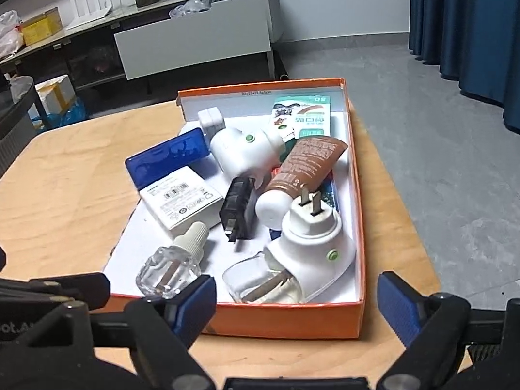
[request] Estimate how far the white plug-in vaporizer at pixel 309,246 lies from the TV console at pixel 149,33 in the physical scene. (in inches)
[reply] around 50.5 inches
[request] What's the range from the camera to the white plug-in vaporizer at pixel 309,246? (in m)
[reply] around 0.225 metres
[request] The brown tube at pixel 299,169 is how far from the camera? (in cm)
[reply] around 29.5 centimetres
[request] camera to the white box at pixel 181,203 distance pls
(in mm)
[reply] around 304 millimetres
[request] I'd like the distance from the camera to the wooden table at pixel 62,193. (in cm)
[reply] around 39.3 centimetres
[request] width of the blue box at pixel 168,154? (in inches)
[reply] around 1.2 inches
